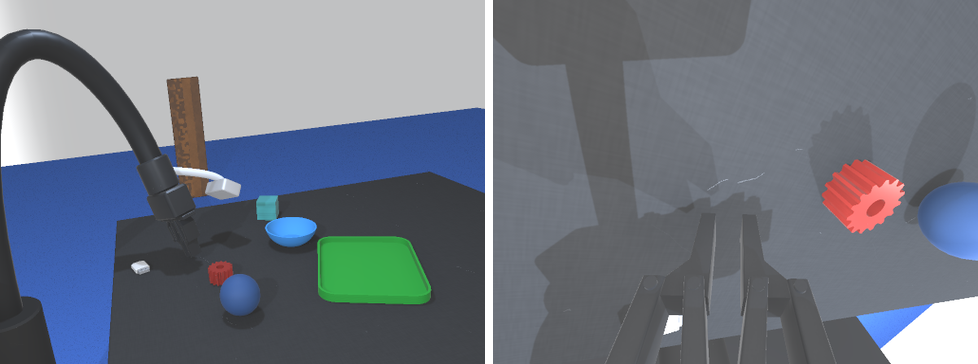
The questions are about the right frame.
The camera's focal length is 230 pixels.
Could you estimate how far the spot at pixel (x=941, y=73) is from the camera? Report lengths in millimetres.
around 124 millimetres

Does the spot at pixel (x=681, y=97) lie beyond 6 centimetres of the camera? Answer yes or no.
yes

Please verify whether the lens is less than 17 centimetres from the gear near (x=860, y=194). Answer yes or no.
yes

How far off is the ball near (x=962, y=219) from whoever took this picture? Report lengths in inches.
around 6.0 inches

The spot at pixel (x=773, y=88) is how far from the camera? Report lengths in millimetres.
around 99 millimetres

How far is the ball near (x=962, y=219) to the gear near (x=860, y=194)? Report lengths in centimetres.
around 9.2 centimetres

